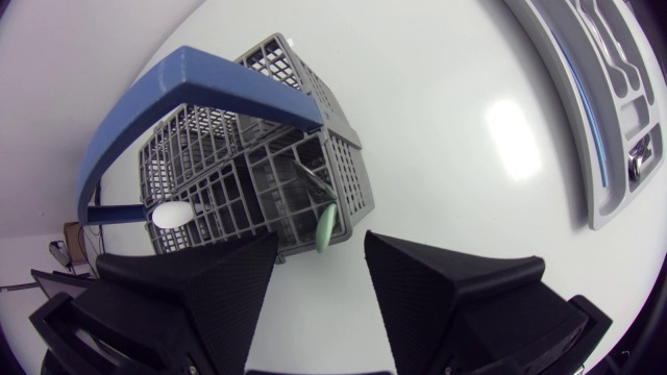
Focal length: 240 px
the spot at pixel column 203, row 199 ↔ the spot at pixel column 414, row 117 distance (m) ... 0.21
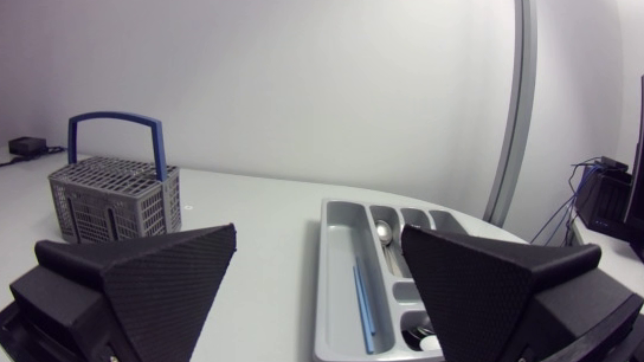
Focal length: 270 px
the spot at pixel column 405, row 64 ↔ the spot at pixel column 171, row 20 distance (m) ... 0.75
